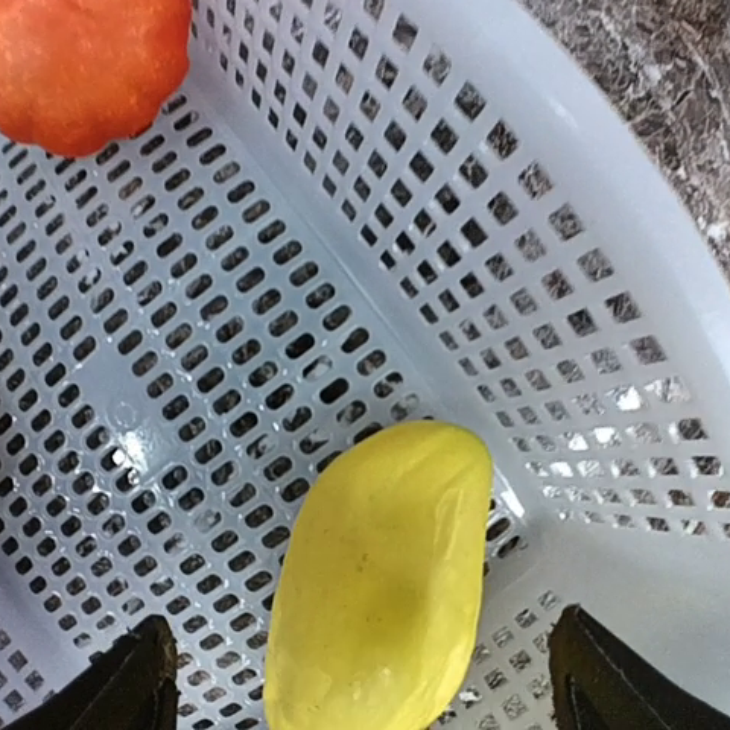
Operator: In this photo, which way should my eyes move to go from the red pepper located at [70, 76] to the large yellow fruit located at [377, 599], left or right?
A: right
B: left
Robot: A
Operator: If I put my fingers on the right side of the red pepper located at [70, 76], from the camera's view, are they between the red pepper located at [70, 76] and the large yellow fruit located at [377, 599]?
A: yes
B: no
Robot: A
